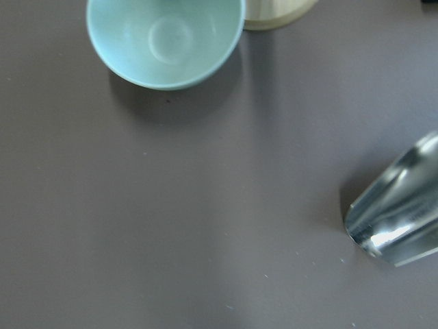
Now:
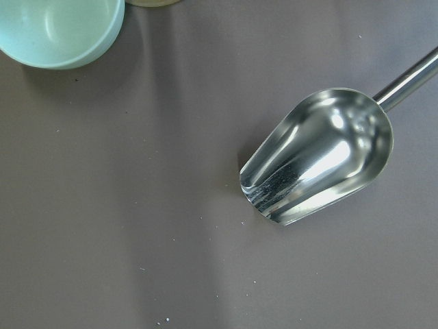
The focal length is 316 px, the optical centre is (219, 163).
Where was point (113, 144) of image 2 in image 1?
[204, 170]
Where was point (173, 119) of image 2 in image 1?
[271, 147]
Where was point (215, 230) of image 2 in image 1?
[312, 268]
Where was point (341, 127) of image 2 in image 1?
out of view
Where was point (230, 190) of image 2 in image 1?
[329, 225]
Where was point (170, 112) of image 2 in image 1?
[268, 140]
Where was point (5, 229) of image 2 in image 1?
[78, 257]
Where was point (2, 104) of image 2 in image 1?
[85, 121]
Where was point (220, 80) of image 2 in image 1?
[322, 109]
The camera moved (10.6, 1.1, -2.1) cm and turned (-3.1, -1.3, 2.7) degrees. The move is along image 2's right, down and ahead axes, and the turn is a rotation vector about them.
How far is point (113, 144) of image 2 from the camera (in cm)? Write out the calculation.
Same point in image 1: (204, 170)
Lens distortion: small
With the camera's turn undone = (204, 170) rotated by (3.1, 1.3, -2.7) degrees = (211, 153)
Parallax in x = 211 - 113 = 98 px
Pixels from centre = 211 - 219 = -8 px
Depth = (focal length × move right - pixels from centre × move ahead) / parallax = (316 × 10.6 - (-8) × (-2.1)) / 98 = (3349.6 - 16.8) / 98 = 3332.8 / 98 = 34.0 cm
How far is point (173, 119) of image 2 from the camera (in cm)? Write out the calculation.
Same point in image 1: (271, 147)
Lens distortion: small
With the camera's turn undone = (271, 147) rotated by (3.1, 1.3, -2.7) degrees = (277, 127)
Parallax in x = 277 - 173 = 104 px
Pixels from centre = 277 - 219 = 58 px
Depth = (focal length × move right - pixels from centre × move ahead) / parallax = (316 × 10.6 - 58 × (-2.1)) / 104 = (3349.6 - (-121.8)) / 104 = 3471.4 / 104 = 33.4 cm
